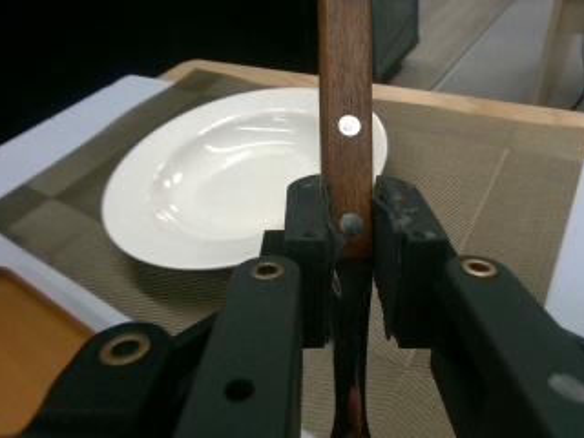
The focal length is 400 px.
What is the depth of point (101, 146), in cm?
41.8
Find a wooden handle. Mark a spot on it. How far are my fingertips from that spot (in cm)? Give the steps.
Where the fingertips would meet: pixel (352, 242), depth ≈ 11.2 cm
Wooden handle: pixel (342, 72), depth ≈ 9.8 cm
Ahead = object depth - fingertip depth = 9.8 - 11.2 = -1.4 cm
Right of the fingertips ≈ -0.3 cm
Down from the fingertips ≈ -4.3 cm
Total distance = sqrt(ahead^2 + right^2 + down^2) = sqrt((-1.4)^2 + (-0.3)^2 + (-4.3)^2) = 4.5 cm
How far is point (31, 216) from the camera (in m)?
0.346
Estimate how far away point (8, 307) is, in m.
0.268
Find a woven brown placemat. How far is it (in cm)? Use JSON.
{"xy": [491, 168], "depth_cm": 30.1}
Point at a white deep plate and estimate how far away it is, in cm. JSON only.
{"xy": [194, 203], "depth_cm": 31.1}
